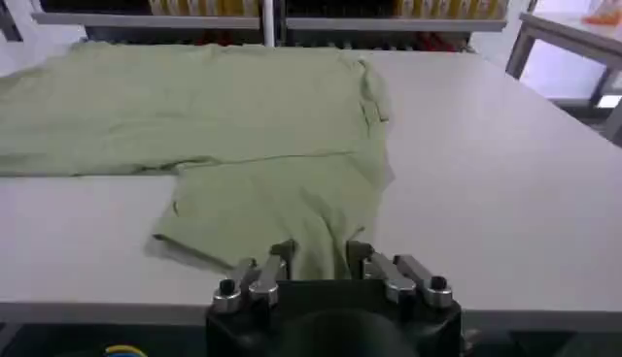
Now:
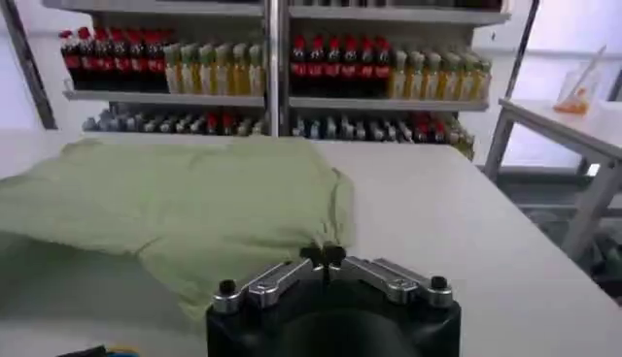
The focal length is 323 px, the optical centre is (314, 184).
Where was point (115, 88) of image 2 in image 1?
[90, 8]
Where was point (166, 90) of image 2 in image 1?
[148, 11]
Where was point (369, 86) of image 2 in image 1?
[375, 4]
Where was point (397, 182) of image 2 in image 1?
[419, 87]
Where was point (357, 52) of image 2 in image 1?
out of view
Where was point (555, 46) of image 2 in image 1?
out of view
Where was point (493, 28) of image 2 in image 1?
out of view
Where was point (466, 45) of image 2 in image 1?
out of view
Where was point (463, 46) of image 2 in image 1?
out of view
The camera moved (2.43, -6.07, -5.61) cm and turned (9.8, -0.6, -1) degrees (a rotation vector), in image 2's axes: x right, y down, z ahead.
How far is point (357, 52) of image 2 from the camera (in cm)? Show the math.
Same point in image 1: out of view, so can't triangulate
Depth by eye ≈ 137.1 cm
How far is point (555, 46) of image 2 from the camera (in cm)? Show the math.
Same point in image 1: out of view, so can't triangulate
Depth by eye ≈ 188.3 cm
